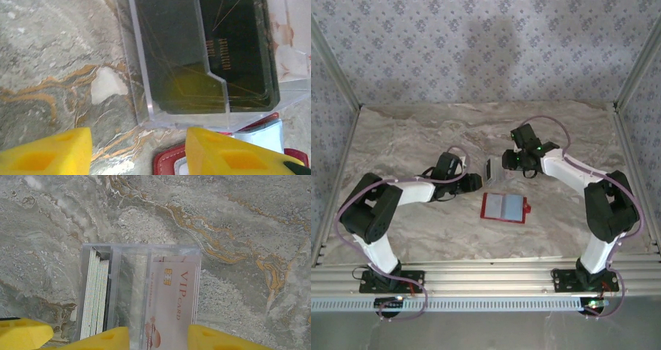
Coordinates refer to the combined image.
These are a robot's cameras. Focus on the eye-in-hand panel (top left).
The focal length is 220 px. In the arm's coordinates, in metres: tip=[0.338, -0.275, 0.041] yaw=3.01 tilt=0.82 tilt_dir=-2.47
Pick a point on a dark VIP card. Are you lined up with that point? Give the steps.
Dark VIP card: at (178, 16)
Going straight down, the gripper lands at: (109, 129)
Error right in the picture ≈ 0.018 m
Error up in the picture ≈ 0.054 m
Picture right, in the arm's axes = (cos(yaw), sin(yaw)) = (cos(3.01), sin(3.01)) = (-0.991, 0.131)
Picture up, in the arm's axes = (-sin(yaw), cos(yaw)) = (-0.131, -0.991)
Move = error right * picture right + error up * picture up = 0.018 * (-0.991, 0.131) + 0.054 * (-0.131, -0.991) = (-0.025, -0.051) m
New position = tip + move = (0.338, -0.275) + (-0.025, -0.051) = (0.313, -0.326) m
Distance to move = sqrt((-0.025)^2 + (-0.051)^2) = 0.057 m
Lined up (within 0.02 m)? 0.057 >= 0.02, so no
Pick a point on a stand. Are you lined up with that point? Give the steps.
Stand: at (127, 28)
Going straight down, the gripper lands at: (109, 129)
Error right in the picture ≈ 0.010 m
Error up in the picture ≈ 0.054 m
Picture right, in the arm's axes = (cos(yaw), sin(yaw)) = (cos(3.01), sin(3.01)) = (-0.991, 0.131)
Picture up, in the arm's axes = (-sin(yaw), cos(yaw)) = (-0.131, -0.991)
Move = error right * picture right + error up * picture up = 0.010 * (-0.991, 0.131) + 0.054 * (-0.131, -0.991) = (-0.017, -0.052) m
New position = tip + move = (0.338, -0.275) + (-0.017, -0.052) = (0.321, -0.327) m
Distance to move = sqrt((-0.017)^2 + (-0.052)^2) = 0.055 m
Lined up (within 0.02 m)? 0.055 >= 0.02, so no
